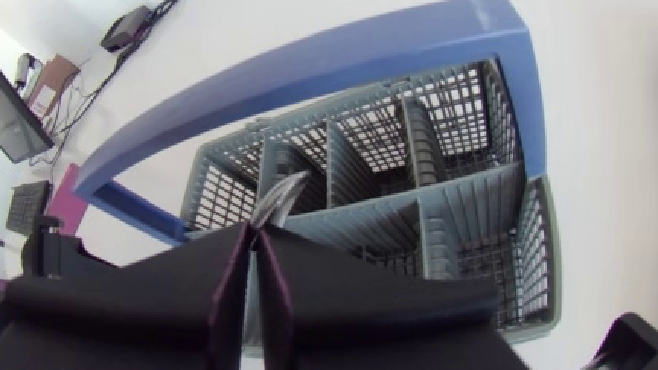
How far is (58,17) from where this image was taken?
1.11 meters

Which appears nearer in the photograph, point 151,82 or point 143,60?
point 151,82

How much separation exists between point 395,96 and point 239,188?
14.4 cm

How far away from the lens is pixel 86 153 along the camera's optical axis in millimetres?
679

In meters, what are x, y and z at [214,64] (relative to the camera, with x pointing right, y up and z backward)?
(-0.191, 0.203, -0.537)

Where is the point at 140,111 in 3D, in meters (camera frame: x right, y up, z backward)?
(-0.376, 0.143, -0.612)

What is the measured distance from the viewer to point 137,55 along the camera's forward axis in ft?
2.58

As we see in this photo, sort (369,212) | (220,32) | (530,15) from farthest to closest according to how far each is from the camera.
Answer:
(220,32), (530,15), (369,212)

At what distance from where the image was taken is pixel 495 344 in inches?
2.09

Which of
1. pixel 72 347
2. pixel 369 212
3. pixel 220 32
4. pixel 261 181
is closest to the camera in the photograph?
pixel 72 347

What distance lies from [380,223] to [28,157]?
118.1 cm

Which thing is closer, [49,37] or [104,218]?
[104,218]

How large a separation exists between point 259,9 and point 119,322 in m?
0.61

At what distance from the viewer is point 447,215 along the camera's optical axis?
0.645 feet

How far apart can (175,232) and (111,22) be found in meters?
1.30

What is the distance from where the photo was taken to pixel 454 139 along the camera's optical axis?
242 mm

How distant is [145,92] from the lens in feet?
2.10

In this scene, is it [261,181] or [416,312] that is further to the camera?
[261,181]

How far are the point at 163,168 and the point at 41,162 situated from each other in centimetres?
83.8

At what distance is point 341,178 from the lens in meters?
0.22

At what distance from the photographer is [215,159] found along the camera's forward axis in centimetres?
26.2

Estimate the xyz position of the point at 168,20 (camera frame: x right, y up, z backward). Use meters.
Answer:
(-0.422, 0.442, -0.782)

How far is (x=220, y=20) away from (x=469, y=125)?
571 millimetres
